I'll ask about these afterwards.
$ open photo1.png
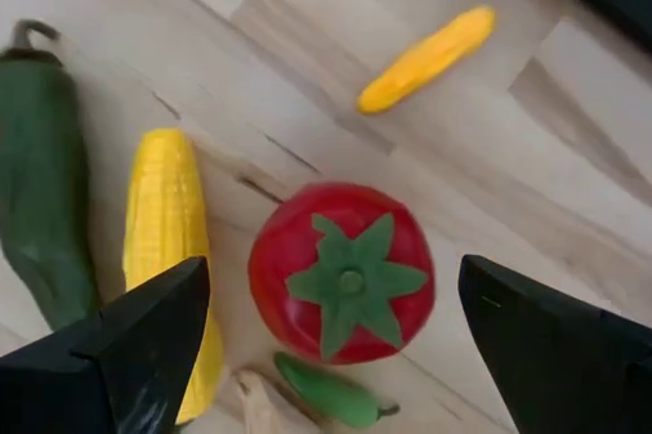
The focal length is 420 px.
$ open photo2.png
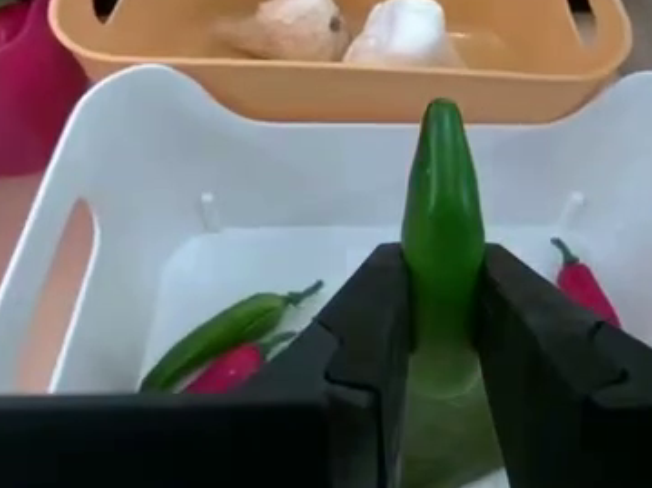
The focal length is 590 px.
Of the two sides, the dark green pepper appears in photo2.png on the right.
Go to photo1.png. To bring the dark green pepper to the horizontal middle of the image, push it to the right.
